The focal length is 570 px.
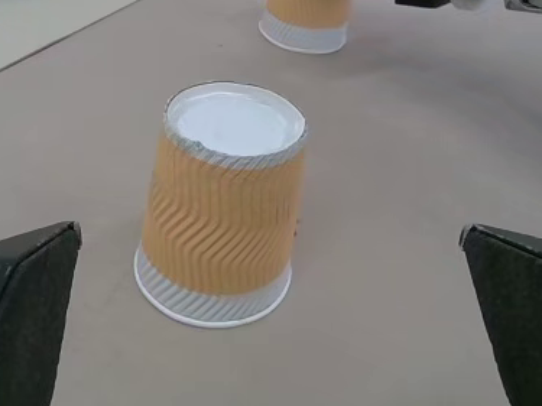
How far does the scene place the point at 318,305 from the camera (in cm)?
25.1

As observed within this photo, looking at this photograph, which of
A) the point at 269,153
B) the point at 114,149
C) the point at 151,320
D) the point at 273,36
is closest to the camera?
the point at 269,153

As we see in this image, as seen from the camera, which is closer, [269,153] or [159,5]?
[269,153]

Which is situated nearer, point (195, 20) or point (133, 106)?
point (133, 106)

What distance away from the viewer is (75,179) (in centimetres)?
28.8

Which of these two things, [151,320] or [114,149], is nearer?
[151,320]

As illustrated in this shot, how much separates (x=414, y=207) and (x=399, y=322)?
8.1cm

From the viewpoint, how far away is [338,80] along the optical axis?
1.333 feet

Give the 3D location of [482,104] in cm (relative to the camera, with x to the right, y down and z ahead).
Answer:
(14.5, -6.8, 40.8)

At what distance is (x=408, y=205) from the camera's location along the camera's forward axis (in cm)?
31.2

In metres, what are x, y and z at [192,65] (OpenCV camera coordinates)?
(-0.054, -0.095, 0.394)

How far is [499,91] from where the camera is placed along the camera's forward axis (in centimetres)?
42.8

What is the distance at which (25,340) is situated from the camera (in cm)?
7.3

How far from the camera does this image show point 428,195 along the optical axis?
1.054ft

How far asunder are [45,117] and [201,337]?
0.572ft

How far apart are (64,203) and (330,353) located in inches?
5.69

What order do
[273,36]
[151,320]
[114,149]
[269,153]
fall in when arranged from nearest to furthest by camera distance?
1. [269,153]
2. [151,320]
3. [114,149]
4. [273,36]

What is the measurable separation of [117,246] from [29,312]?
7.34 inches

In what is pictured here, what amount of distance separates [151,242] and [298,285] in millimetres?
70

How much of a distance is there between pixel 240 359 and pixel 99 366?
5.4 cm

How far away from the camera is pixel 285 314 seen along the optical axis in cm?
24.5

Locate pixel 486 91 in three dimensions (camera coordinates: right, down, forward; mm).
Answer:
(153, -80, 423)

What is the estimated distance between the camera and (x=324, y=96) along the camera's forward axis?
0.386m
